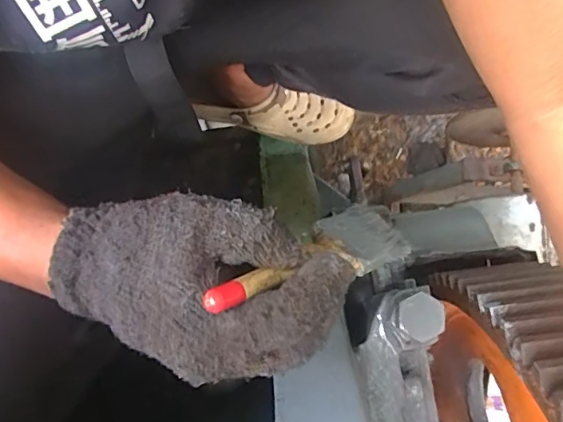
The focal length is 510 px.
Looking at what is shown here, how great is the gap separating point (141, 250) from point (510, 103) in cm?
17.1

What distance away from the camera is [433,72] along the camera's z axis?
406mm

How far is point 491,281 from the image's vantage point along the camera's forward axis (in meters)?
0.46

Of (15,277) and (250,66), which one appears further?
(250,66)

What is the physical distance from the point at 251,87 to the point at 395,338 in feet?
1.12

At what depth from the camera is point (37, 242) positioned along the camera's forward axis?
26.7 cm

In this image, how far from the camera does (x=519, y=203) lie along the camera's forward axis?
4.733 feet

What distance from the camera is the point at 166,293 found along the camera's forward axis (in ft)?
0.76

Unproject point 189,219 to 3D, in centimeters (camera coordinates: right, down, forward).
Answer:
(-4.3, 0.4, 23.9)

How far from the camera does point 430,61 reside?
1.322 ft

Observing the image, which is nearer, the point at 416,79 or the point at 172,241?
the point at 172,241

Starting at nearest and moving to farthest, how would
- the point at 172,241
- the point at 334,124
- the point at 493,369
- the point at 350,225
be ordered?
the point at 172,241
the point at 350,225
the point at 493,369
the point at 334,124

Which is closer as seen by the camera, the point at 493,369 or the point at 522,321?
the point at 522,321

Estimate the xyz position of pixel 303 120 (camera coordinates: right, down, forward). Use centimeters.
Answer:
(3.0, -12.5, 70.8)

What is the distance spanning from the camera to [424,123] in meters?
2.67

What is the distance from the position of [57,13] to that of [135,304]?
157 mm

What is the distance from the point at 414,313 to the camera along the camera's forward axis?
0.39 meters

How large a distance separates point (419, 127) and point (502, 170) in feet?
3.15

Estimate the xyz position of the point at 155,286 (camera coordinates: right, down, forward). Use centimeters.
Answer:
(-5.8, 3.5, 23.4)

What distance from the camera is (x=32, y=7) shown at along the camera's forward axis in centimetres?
26.1

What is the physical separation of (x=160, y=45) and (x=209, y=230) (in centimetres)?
21.3

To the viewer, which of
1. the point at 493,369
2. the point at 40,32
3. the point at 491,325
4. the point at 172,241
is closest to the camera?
the point at 172,241

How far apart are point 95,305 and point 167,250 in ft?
0.16
